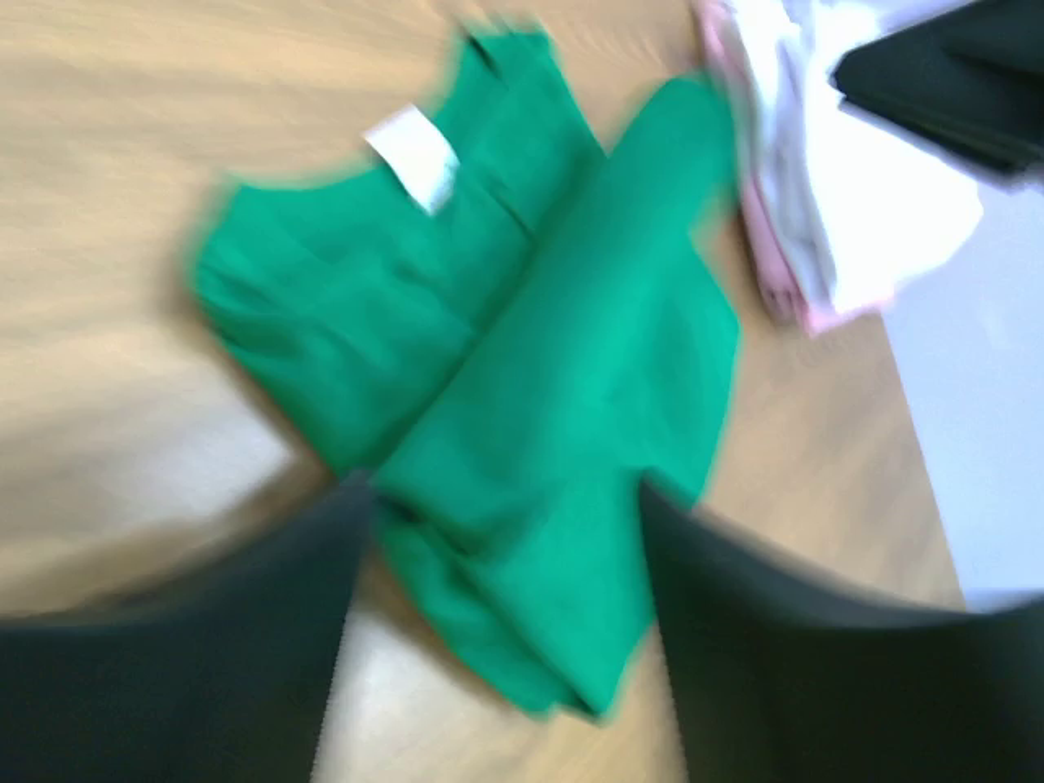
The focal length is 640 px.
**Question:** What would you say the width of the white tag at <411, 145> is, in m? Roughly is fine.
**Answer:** 0.04 meters

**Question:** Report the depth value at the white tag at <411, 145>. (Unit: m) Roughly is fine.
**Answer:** 0.26 meters

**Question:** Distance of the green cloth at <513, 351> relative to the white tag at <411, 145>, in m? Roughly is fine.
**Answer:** 0.10 meters

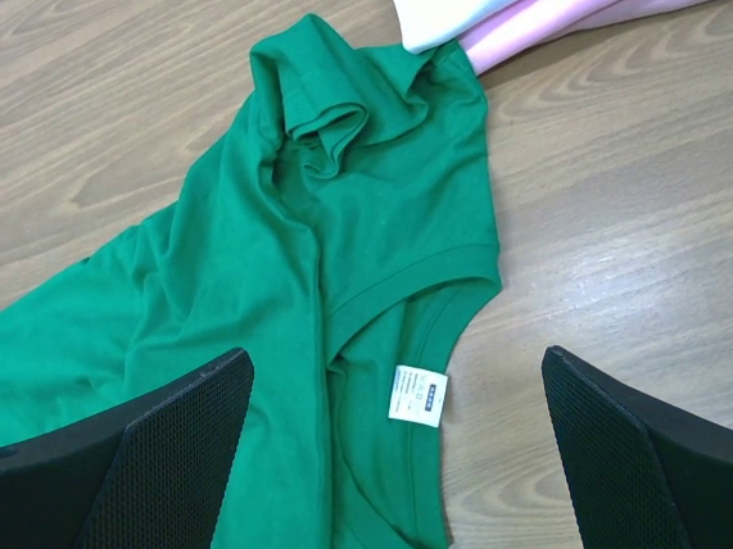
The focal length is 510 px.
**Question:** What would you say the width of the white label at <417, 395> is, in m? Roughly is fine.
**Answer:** 0.03 meters

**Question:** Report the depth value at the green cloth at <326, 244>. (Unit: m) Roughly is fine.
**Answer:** 0.31 meters

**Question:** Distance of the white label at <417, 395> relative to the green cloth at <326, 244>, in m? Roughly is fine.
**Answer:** 0.11 meters

